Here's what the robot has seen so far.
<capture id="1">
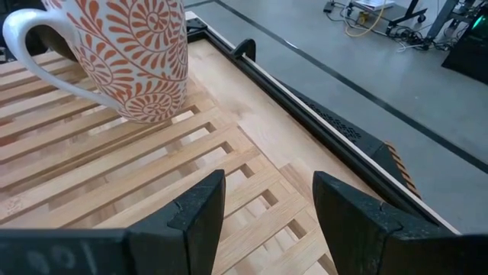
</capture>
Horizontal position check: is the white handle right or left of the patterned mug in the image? Left.
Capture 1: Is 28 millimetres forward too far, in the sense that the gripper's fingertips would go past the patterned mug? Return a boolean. False
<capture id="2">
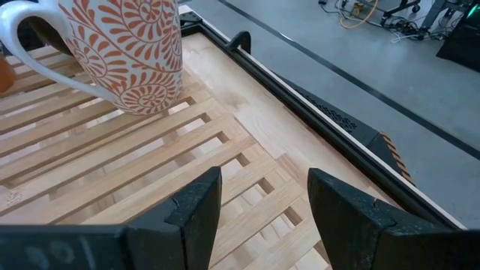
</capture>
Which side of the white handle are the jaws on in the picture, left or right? Right.
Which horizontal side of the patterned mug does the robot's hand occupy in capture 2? Right.
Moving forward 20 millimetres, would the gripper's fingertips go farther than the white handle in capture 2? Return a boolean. False
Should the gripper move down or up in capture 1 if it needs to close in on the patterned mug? Up.
